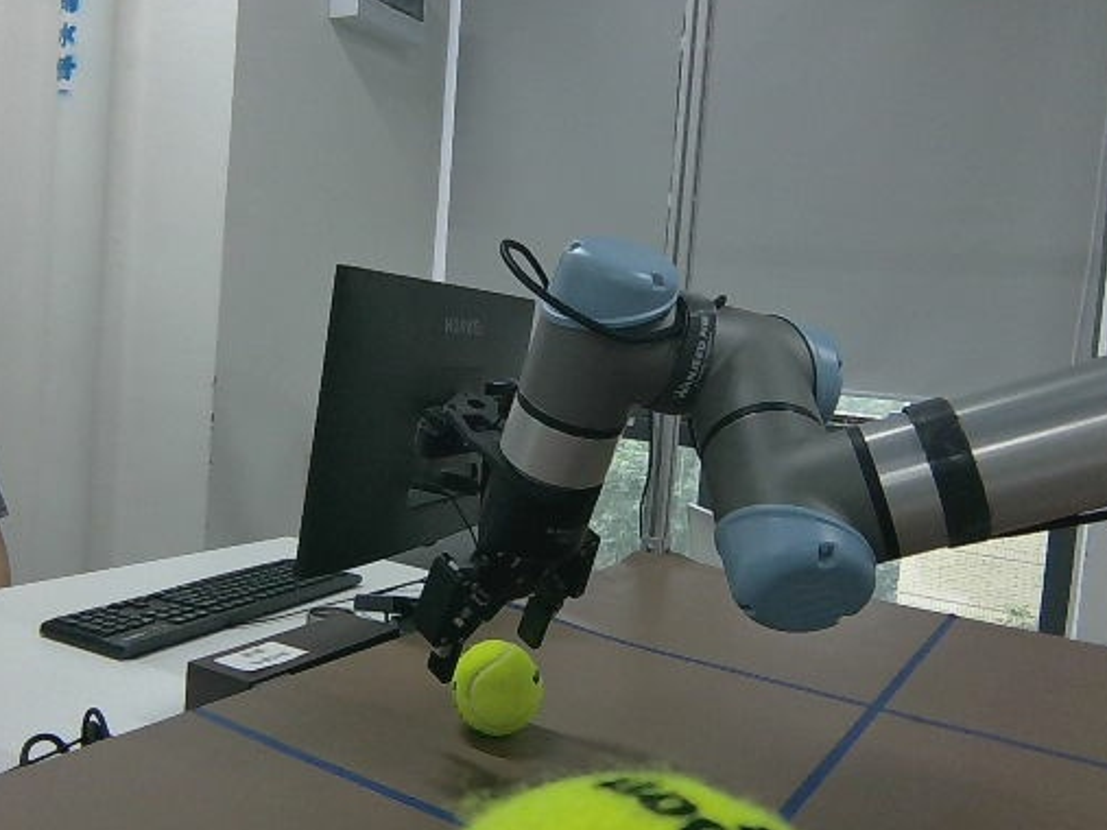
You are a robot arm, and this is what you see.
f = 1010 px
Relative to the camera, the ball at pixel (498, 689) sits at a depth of 0.73 metres.
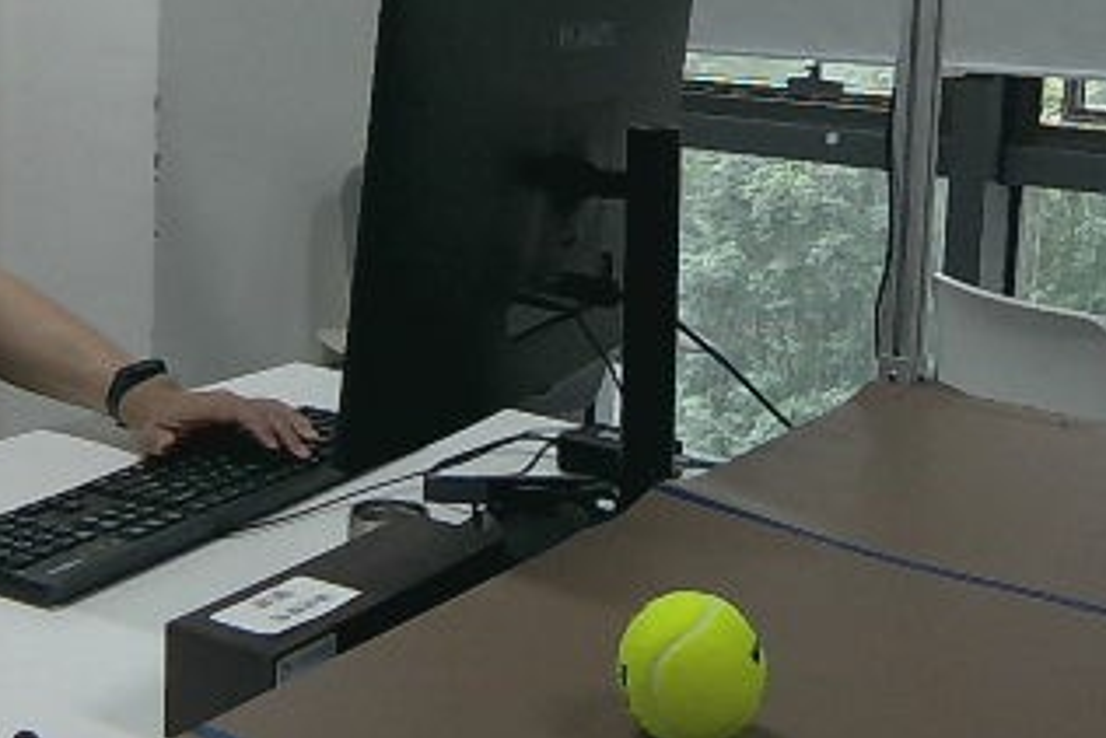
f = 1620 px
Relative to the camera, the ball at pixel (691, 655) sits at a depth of 0.72 metres.
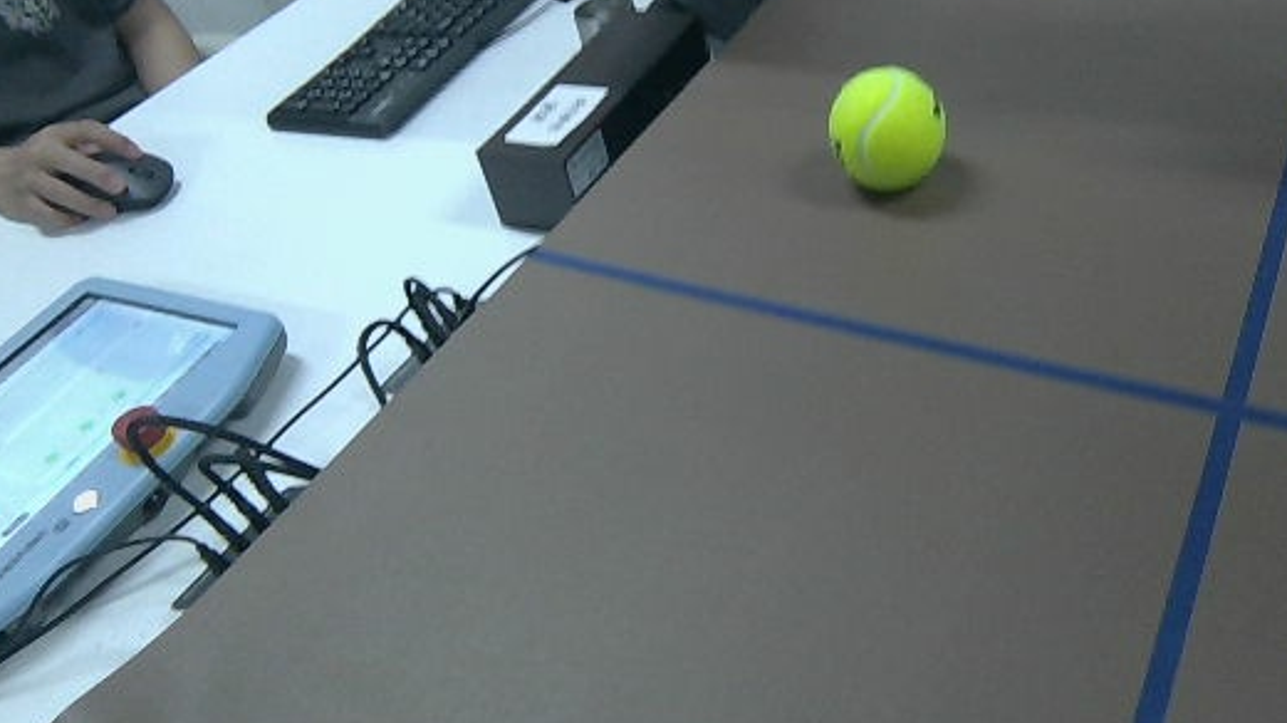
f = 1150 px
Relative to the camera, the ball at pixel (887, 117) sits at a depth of 0.64 metres.
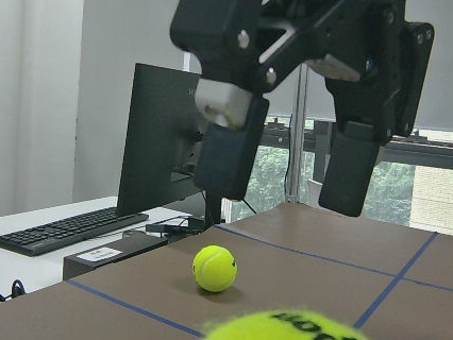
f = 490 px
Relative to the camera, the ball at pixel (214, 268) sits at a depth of 0.72 metres.
